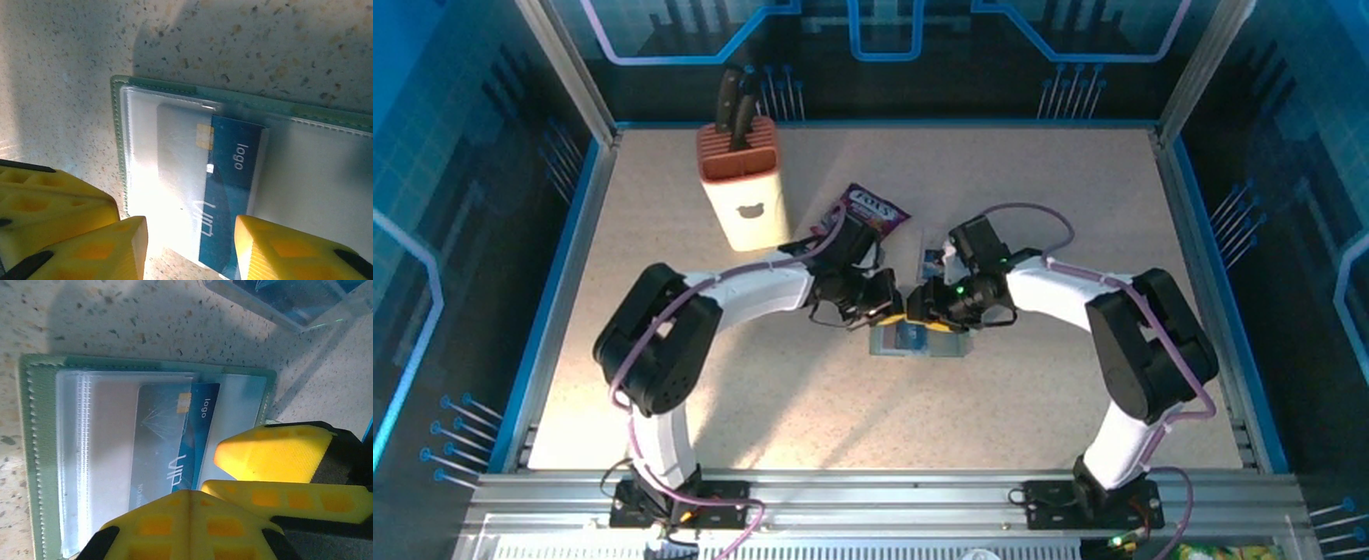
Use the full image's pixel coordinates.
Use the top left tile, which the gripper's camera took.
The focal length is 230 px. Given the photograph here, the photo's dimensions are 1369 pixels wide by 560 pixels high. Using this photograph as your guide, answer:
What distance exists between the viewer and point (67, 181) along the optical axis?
9.8 centimetres

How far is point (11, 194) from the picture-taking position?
0.077 m

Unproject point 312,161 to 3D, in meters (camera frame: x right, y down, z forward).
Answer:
(0.044, 0.007, 0.080)

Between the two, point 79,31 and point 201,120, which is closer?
point 201,120

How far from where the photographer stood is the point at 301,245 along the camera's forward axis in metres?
0.069

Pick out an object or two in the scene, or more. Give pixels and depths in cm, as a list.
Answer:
- thin blue plastic card (233, 193): 10.2 cm

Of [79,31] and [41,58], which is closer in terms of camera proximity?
[79,31]

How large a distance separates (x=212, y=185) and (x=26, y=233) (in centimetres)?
7.2

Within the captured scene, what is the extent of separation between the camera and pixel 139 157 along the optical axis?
13.7cm

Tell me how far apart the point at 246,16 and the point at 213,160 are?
0.194 feet

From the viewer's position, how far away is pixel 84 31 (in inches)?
5.88

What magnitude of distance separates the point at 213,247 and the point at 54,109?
187mm

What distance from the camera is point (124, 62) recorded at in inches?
5.26

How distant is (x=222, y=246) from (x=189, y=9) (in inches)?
4.46

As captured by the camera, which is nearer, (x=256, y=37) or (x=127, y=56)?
(x=256, y=37)

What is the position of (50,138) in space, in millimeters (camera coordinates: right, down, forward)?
(-142, -4, 236)

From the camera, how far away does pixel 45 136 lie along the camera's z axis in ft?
0.796

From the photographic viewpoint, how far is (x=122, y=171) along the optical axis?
0.167 metres
